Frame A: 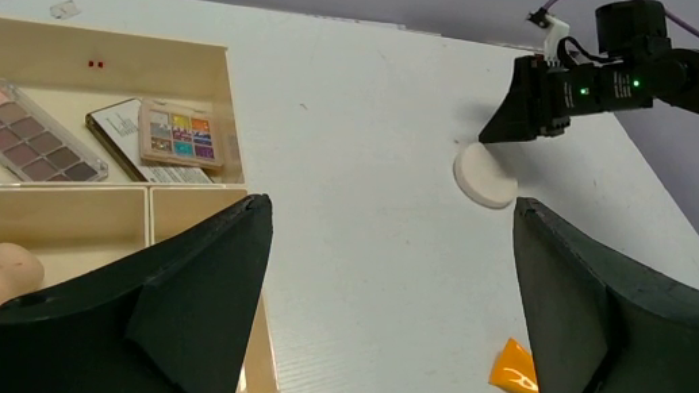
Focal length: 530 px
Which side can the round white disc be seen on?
right
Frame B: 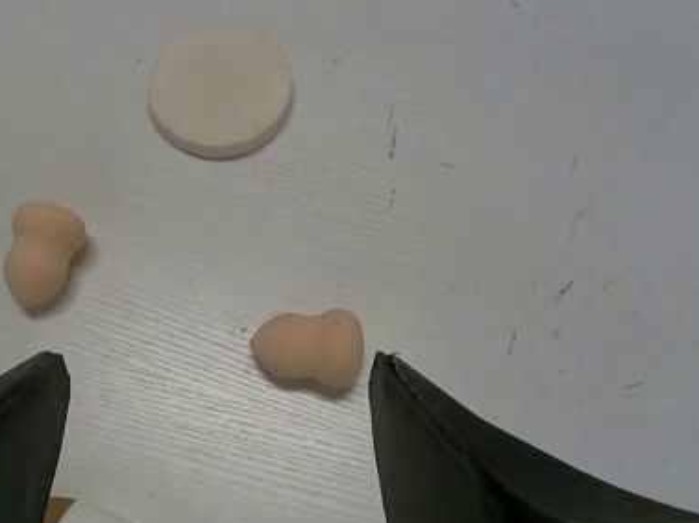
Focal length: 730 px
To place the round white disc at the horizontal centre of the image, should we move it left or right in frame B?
right
